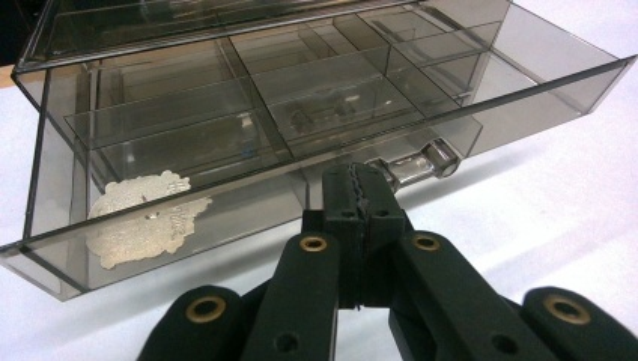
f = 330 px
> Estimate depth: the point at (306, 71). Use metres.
0.163
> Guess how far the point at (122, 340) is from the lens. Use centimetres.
15.3
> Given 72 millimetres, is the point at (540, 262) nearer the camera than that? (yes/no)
no
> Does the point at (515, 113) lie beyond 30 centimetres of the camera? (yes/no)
no
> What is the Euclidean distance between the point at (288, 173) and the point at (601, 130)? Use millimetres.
285
